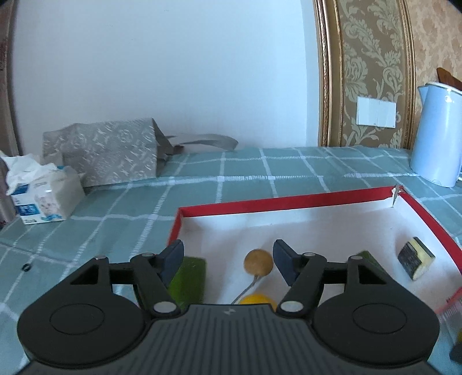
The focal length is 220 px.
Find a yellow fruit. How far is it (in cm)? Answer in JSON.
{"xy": [255, 298], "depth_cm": 14.2}
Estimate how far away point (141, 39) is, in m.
0.524
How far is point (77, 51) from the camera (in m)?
0.507
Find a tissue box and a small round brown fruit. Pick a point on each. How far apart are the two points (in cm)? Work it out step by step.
Tissue box: at (50, 198), depth ≈ 27.0 cm
Small round brown fruit: at (259, 263), depth ≈ 18.7 cm
Offset in the image plane ≈ 33.0 cm
Depth offset = 27.0 − 18.7 = 8.3 cm
Straight-line distance = √(offset in the image plane² + depth offset²) = √(33.0² + 8.3²) = 34.0 cm
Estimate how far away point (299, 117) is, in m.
0.658
